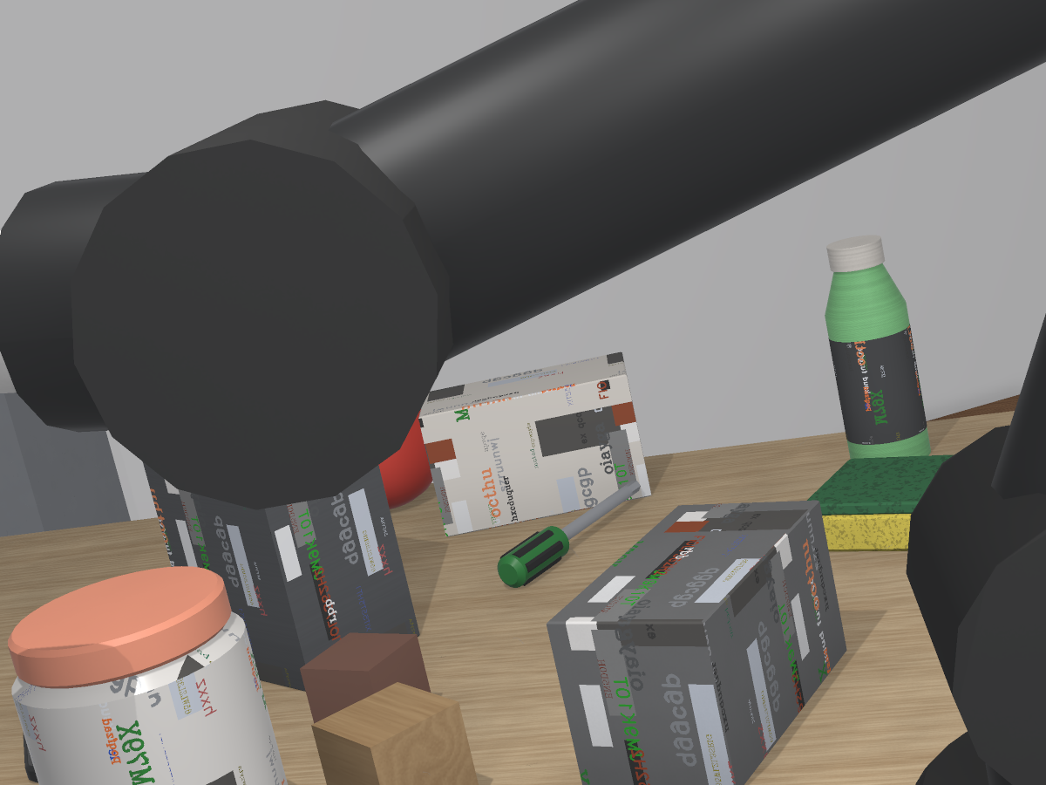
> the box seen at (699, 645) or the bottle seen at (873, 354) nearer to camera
The box
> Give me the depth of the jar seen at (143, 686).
0.632 metres
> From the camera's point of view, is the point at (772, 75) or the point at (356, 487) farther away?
The point at (356, 487)
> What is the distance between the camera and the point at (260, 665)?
0.884 metres
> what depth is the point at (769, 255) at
3.799 metres
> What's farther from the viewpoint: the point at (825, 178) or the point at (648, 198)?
The point at (825, 178)
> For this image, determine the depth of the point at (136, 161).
3.447 metres
